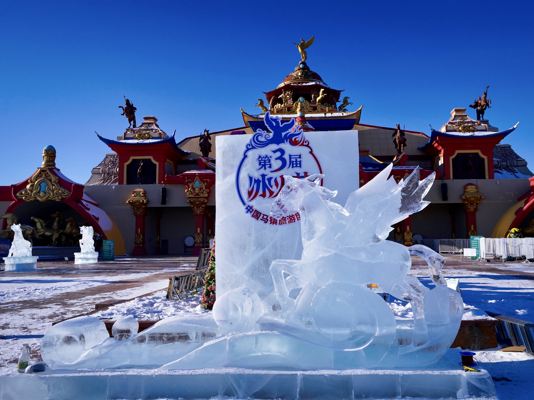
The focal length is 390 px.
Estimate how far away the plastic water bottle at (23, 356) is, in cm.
296.7
